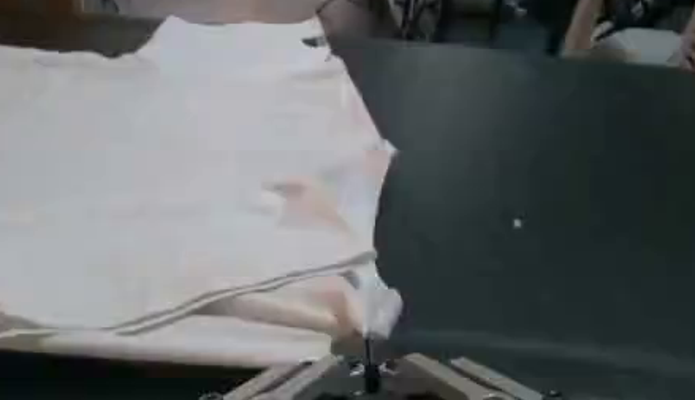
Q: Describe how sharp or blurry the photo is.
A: The photo is rather blurry and low in detail.
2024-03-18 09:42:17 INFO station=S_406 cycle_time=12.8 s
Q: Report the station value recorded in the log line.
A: The station value is S_406.
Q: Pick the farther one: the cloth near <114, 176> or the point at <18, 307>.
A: The cloth near <114, 176> is the more distant one.
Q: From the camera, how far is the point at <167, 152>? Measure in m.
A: Roughly 0.368 m from the viewpoint.
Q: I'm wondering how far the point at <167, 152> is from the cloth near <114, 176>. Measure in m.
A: About 0.042 m, straight-line.
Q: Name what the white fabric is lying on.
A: A dark, flat surface
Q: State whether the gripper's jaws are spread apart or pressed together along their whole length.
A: The jaws at the bottom edge are spread apart.
